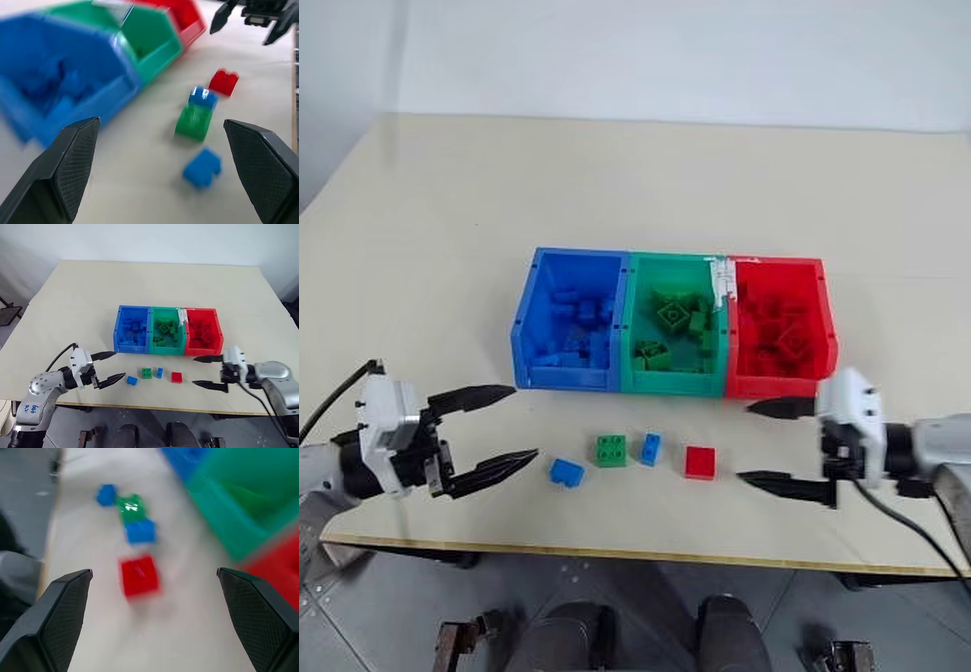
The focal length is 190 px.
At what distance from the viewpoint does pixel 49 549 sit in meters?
0.214

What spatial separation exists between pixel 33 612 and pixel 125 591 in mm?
96

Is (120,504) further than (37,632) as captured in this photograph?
Yes

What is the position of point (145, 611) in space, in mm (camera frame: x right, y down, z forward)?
(-1, 45, 162)

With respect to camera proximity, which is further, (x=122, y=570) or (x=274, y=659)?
(x=122, y=570)

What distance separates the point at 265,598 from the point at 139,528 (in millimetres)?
142

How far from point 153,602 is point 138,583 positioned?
0.026 m

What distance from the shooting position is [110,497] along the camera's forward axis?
0.800 feet

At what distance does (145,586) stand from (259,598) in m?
0.095

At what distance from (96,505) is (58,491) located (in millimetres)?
79

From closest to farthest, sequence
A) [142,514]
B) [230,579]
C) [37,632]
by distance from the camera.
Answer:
1. [37,632]
2. [230,579]
3. [142,514]

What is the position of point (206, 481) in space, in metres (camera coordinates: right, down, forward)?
(0.061, -0.081, 0.188)

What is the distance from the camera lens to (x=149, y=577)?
0.155 meters

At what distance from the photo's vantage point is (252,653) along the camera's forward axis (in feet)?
0.233

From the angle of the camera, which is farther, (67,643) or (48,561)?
(48,561)

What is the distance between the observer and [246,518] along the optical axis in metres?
0.151

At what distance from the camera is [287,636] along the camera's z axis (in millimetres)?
56

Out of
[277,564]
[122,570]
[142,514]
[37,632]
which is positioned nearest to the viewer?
[37,632]

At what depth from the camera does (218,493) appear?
176mm

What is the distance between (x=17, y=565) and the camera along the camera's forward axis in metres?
0.367

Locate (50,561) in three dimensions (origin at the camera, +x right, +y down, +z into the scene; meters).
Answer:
(-0.108, 0.002, 0.204)

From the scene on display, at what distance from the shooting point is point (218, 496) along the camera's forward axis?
0.175 metres

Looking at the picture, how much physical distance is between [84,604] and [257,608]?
7.4cm
